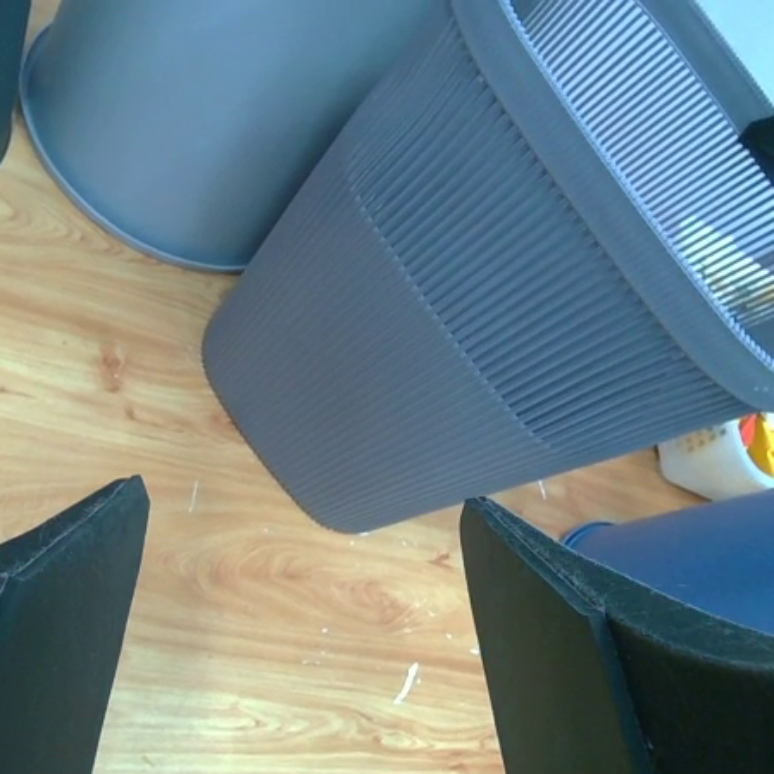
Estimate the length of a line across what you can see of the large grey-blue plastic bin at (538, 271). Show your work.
Real size ≈ 34.5 cm
Opposite edges: (214, 319), (758, 164)
Apparent size = √((758 − 214)² + (319 − 164)²) = 566 px
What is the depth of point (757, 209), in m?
0.403
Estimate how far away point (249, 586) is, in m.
0.425
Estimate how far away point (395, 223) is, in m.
0.302
